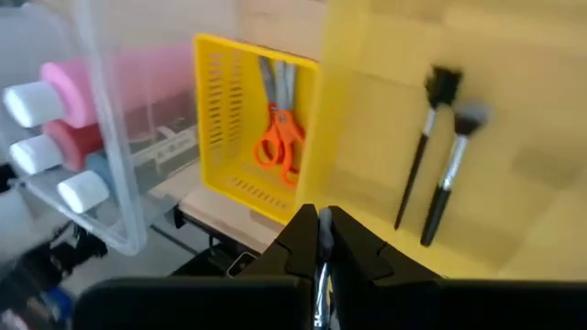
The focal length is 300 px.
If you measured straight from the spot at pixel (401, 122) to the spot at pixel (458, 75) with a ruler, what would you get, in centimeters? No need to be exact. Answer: Just about 5 cm.
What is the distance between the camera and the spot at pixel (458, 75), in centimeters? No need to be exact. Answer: I'd say 21 cm.
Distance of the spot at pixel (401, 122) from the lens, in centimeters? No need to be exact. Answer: The spot at pixel (401, 122) sits about 25 cm away.
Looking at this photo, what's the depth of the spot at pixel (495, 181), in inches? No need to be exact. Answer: The spot at pixel (495, 181) sits about 9 in away.
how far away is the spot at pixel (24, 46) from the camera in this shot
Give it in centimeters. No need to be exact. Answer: Maybe 35 cm.
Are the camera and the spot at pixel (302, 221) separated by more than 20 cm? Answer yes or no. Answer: No
